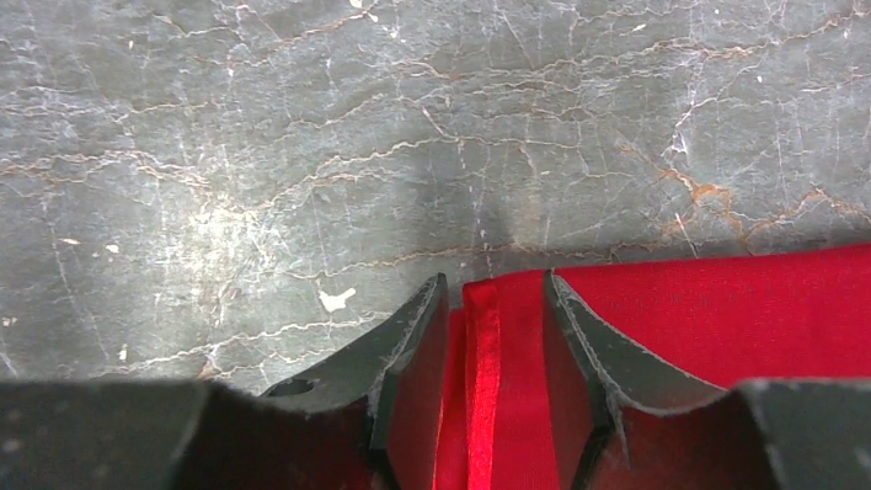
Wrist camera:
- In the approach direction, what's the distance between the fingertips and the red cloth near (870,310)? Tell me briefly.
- To be level with the red cloth near (870,310), the gripper must still advance 2.7 centimeters.
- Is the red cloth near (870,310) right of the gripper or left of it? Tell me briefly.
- The lateral correction needed for the red cloth near (870,310) is to the right.
